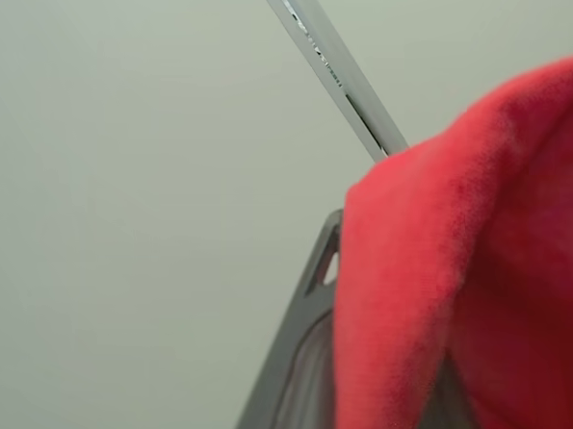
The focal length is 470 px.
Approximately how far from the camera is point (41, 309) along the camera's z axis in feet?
1.534

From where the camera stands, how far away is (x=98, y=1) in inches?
21.22

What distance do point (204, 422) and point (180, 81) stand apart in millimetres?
395

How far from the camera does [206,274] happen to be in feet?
1.833

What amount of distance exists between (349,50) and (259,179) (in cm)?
28.6

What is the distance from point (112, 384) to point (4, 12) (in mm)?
388

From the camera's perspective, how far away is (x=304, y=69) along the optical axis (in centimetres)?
68.9

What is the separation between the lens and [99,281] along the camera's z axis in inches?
19.61

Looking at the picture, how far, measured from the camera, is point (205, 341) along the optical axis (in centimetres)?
54.5

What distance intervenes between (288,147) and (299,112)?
0.060 meters

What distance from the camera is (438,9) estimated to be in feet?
2.865

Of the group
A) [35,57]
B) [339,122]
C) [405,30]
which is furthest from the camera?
[405,30]

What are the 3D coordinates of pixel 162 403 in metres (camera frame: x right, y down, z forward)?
(-0.127, 0.197, 0.511)

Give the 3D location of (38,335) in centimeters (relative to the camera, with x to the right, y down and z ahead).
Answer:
(-22.8, 11.2, 46.3)

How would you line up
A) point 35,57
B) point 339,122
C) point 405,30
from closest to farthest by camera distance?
point 35,57, point 339,122, point 405,30

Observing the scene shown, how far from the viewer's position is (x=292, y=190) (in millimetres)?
641

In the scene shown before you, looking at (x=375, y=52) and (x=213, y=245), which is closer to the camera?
(x=213, y=245)

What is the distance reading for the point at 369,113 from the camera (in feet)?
2.446

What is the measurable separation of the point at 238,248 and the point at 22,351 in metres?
0.239

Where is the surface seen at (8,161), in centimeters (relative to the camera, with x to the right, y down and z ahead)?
(-26.2, -5.2, 47.1)

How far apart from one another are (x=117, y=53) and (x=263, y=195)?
236 millimetres

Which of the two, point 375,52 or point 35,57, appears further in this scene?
point 375,52

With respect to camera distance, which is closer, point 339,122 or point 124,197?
point 124,197
